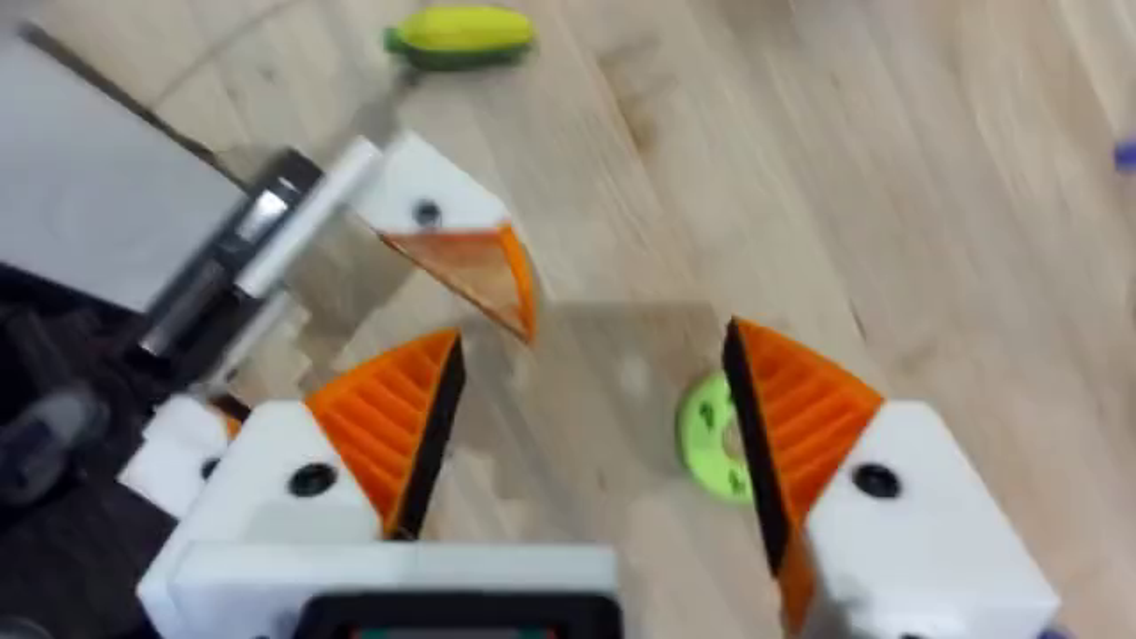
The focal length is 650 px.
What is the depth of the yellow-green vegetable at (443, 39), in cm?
40.1
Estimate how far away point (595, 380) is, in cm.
44.4
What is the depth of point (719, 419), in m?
0.430
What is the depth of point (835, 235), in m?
0.455
